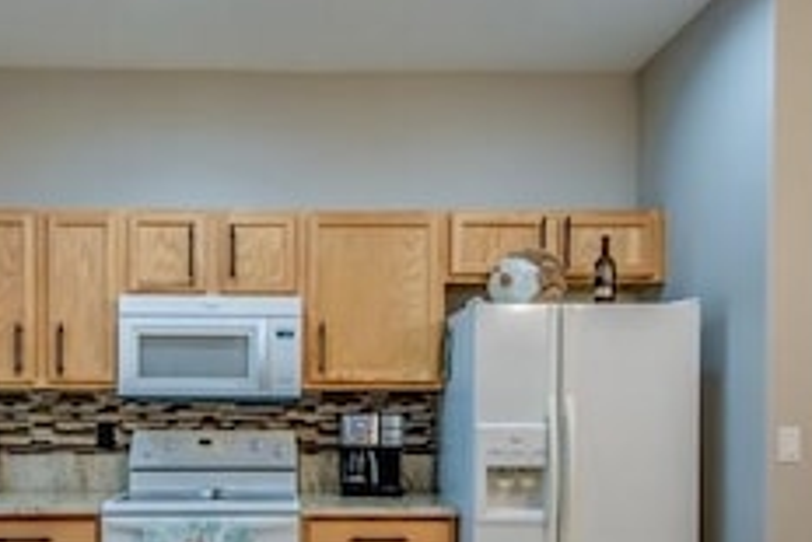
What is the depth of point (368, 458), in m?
4.258
